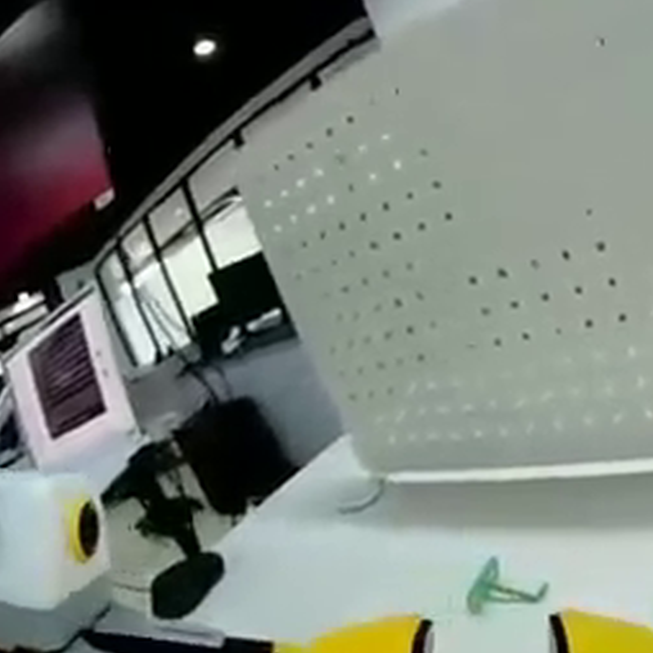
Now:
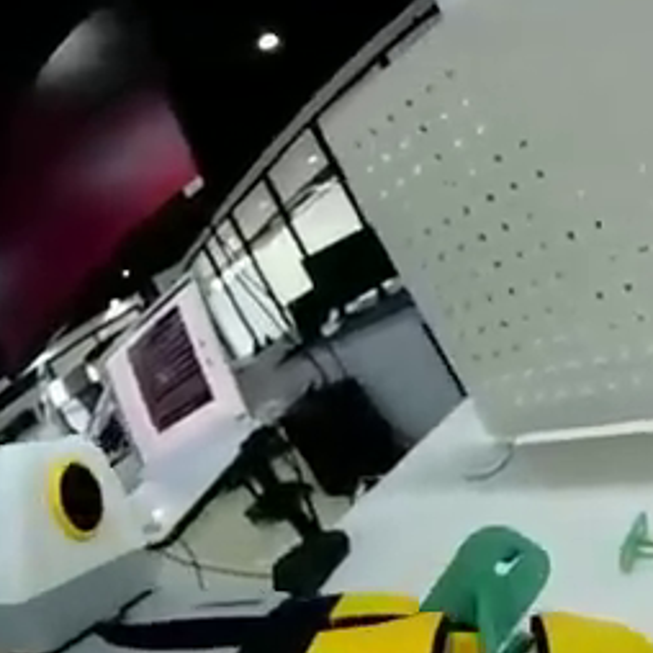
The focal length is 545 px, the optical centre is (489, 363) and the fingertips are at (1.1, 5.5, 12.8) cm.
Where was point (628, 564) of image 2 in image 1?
[477, 606]
